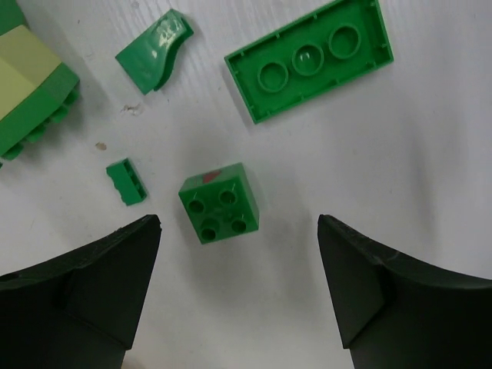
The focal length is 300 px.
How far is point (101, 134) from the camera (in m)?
0.153
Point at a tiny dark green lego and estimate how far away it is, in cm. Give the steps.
Position in the image: (121, 172)
Opposite edges: (116, 163), (138, 202)
Size in the image = √((138 - 116)² + (202 - 163)²) = 45 px
Real size ≈ 2.4 cm
Distance = focal length · real size / size in the image = 300 · 2.4 / 45 = 16.0 cm
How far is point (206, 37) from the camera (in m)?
0.133
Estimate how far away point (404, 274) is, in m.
0.073
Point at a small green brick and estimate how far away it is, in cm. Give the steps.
Position in the image: (217, 199)
Opposite edges: (209, 172), (229, 237)
Size in the image = √((229 - 209)² + (237 - 172)²) = 68 px
Real size ≈ 3.4 cm
Distance = focal length · real size / size in the image = 300 · 3.4 / 68 = 15.0 cm
